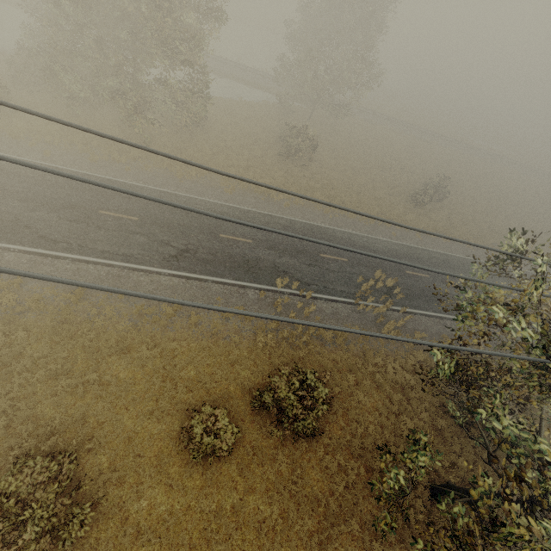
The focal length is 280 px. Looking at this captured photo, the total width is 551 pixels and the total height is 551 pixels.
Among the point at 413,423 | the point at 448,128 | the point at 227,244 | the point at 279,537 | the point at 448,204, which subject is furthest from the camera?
the point at 448,128

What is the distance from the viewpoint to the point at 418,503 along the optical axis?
1242 centimetres

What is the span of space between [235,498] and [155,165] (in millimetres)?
22020

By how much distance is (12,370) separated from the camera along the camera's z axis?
11.3 m

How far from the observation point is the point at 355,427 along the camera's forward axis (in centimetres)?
1366

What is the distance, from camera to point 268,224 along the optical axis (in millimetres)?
20906

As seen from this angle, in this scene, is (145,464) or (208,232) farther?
(208,232)

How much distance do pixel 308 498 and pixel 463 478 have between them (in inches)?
334

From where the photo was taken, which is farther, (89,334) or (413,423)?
(413,423)

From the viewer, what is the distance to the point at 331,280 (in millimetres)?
19188

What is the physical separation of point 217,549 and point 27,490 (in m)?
6.57

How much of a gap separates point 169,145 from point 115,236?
11378mm

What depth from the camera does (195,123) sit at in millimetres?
25891

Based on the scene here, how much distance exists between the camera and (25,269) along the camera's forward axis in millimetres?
13906

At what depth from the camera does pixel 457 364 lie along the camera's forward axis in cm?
1002

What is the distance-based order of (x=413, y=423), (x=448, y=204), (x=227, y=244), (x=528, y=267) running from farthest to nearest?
(x=448, y=204)
(x=528, y=267)
(x=227, y=244)
(x=413, y=423)

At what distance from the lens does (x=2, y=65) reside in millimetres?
24031

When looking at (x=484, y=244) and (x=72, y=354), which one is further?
(x=484, y=244)

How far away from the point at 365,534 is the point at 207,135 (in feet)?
100

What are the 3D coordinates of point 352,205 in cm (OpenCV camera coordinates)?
(735, -670, 2630)

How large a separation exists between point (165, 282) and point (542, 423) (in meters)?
17.3
